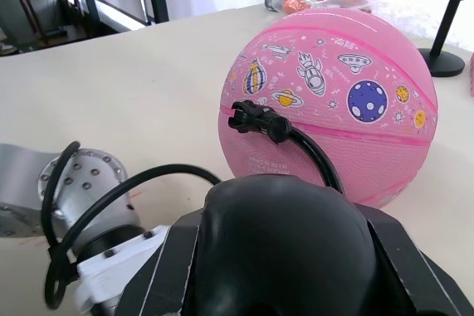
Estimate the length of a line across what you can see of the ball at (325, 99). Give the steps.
True size ≈ 15.5 cm
Opposite edges: (227, 78), (436, 124)
Apparent size = √((436 − 227)² + (124 − 78)²) = 214 px
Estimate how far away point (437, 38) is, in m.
0.536
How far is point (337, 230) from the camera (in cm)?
6.5
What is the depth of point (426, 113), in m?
0.218
